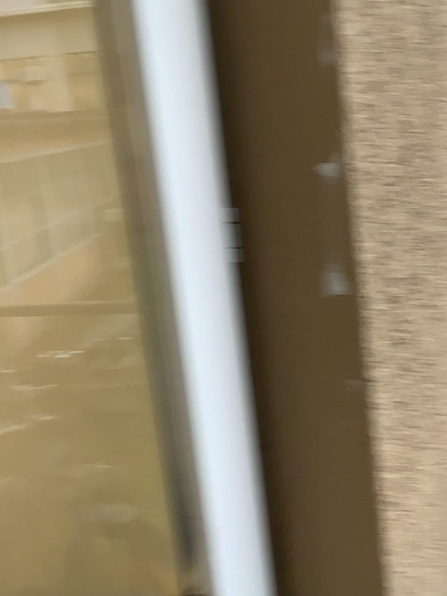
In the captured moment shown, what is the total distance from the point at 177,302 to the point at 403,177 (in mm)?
358

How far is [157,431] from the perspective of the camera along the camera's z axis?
905mm

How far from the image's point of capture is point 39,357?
1274 mm

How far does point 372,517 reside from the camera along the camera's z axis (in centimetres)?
100

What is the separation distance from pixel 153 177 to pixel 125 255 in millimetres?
93

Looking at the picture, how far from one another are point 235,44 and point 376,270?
12.2 inches

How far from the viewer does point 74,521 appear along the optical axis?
1.33m

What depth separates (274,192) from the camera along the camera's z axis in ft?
3.09

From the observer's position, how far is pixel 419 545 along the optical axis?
1148 mm

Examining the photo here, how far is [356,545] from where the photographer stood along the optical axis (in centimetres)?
102

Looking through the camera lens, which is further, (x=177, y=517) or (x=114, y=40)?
(x=177, y=517)

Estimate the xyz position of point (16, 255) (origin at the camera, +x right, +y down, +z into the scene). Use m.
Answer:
(-0.30, -0.06, 1.24)

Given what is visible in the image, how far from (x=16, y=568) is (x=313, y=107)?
94cm

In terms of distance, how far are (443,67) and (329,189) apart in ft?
2.00

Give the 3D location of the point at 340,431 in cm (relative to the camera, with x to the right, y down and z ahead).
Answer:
(14, 16, 100)

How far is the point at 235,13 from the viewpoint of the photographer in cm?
91

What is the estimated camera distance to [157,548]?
121 cm

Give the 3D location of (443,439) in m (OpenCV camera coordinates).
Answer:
(0.37, 0.24, 1.40)

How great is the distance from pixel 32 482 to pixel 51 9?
2.35ft
